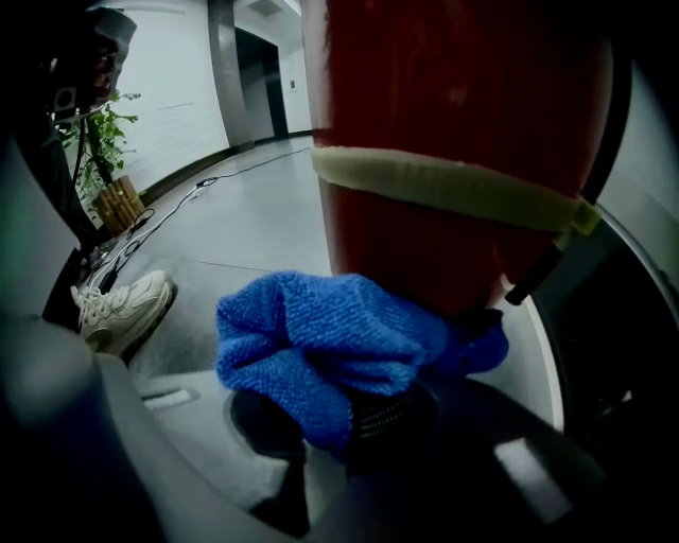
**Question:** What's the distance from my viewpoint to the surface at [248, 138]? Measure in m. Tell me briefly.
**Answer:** It's roughly 2.111 m from the lens.

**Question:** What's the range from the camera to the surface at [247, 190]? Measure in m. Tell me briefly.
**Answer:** Approximately 0.533 m.

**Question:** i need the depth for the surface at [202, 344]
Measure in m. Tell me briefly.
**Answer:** The depth is 0.151 m.

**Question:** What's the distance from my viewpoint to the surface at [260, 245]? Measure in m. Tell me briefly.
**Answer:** It's 0.276 m away.

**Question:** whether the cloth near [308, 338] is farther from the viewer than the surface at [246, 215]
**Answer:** no

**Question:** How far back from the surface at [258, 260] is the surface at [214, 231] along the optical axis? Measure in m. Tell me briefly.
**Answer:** The gap is 0.084 m.

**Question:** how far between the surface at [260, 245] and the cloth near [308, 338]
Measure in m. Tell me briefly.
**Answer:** About 0.260 m, straight-line.

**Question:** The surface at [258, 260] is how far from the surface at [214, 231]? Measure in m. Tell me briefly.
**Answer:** Close to 0.209 m.

